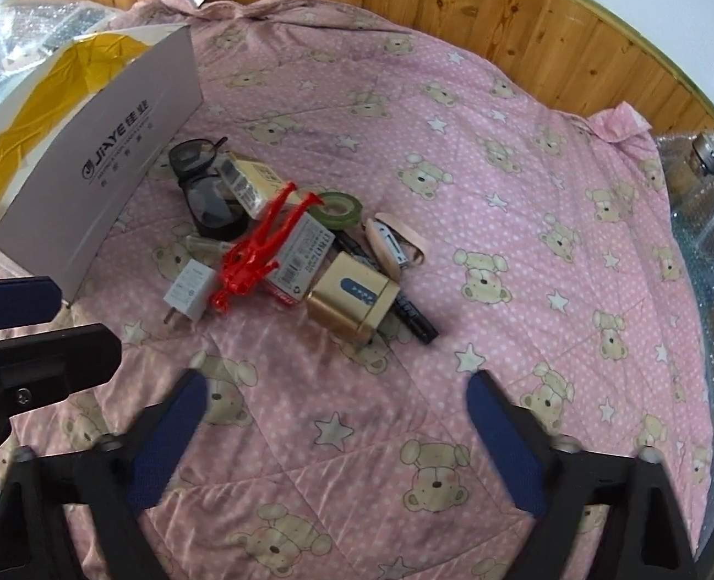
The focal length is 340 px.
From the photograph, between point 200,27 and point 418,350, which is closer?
point 418,350

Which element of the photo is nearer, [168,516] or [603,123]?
[168,516]

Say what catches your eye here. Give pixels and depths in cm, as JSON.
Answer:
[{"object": "white charger", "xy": [187, 290], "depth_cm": 24.2}, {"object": "gold tin", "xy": [354, 300], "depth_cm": 23.2}, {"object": "white cardboard box", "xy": [118, 148], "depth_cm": 24.3}, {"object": "quilt", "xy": [393, 463], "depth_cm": 23.0}, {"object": "green tape roll", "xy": [338, 206], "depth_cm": 31.4}, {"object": "black marker", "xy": [413, 317], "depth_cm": 27.1}]

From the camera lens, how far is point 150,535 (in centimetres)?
17.2

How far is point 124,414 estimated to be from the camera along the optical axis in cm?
21.1

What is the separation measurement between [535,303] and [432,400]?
146 millimetres

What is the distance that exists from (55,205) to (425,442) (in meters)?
0.354

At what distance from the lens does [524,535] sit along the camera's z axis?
8.28 inches

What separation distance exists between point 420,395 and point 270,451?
12.2 centimetres

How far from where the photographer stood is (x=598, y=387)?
0.899 feet

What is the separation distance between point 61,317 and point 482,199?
1.485 feet

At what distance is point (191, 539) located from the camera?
7.07 inches

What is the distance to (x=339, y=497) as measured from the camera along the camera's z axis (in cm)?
21.5

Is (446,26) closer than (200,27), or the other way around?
(446,26)

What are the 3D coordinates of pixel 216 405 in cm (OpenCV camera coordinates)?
(-10.4, 8.8, 22.8)

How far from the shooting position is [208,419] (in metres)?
0.221

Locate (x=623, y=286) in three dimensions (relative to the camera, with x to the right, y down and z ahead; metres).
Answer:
(0.336, 0.000, 0.328)

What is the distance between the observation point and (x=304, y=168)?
0.333m
